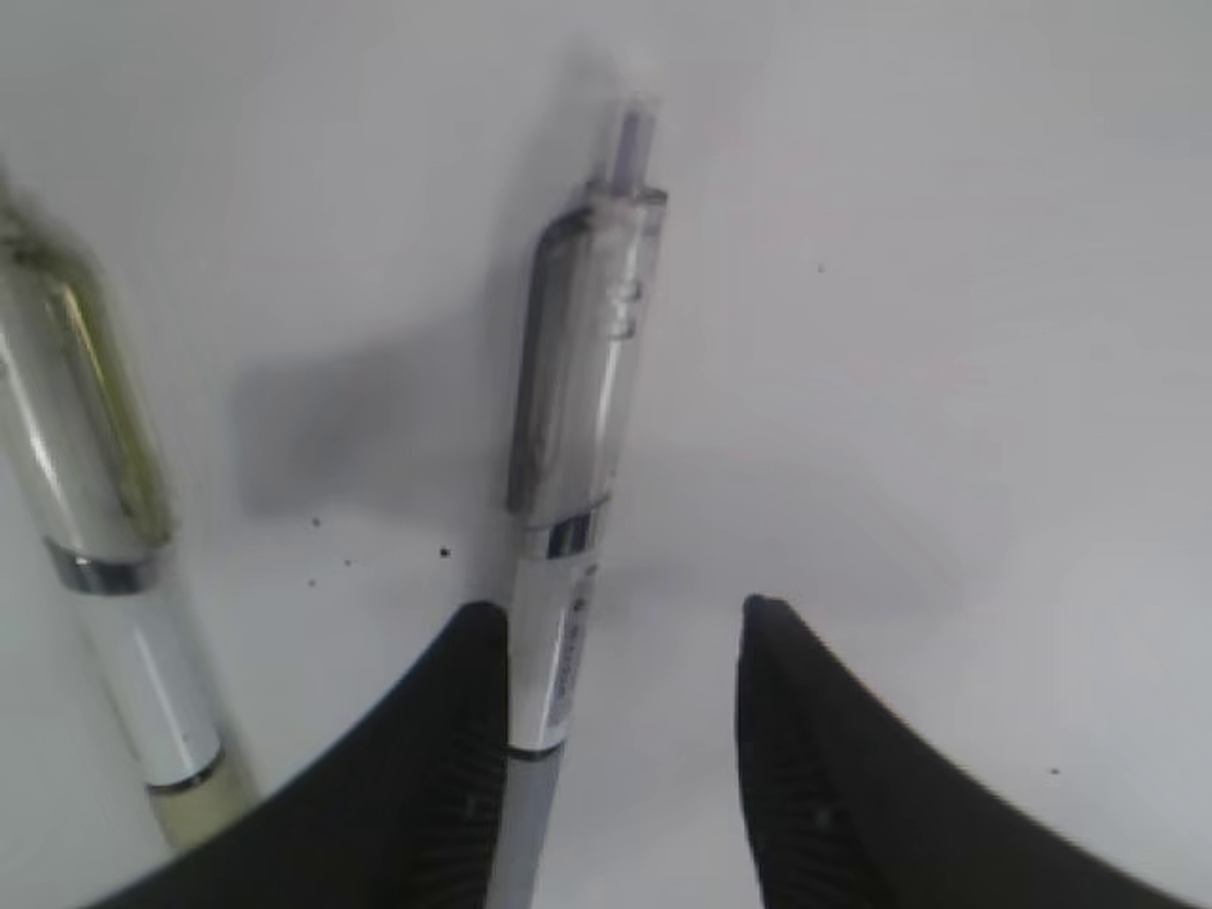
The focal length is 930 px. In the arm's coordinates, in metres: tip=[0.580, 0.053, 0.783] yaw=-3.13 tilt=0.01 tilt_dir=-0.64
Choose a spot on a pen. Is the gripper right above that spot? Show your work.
Pen: pixel (595, 256)
Where the gripper would land: (624, 581)
Offset right in the image ≈ -0.004 m
Offset up in the image ≈ 0.051 m
Image right, in the arm's axes = (cos(yaw), sin(yaw)) = (cos(-3.13), sin(-3.13)) = (-1.000, -0.012)
Image up, in the arm's axes = (-sin(yaw), cos(yaw)) = (0.012, -1.000)
Move = offset right × image right + offset up × image up = -0.004 × (-1.000, -0.012) + 0.051 × (0.012, -1.000) = (0.005, -0.051) m
New position = tip + move = (0.580, 0.053) + (0.005, -0.051) = (0.585, 0.002) m
Length of the move = √(0.005² + (-0.051)²) = 0.051 m
Lined up (within 0.02 m)? 0.051 ≥ 0.02, so no
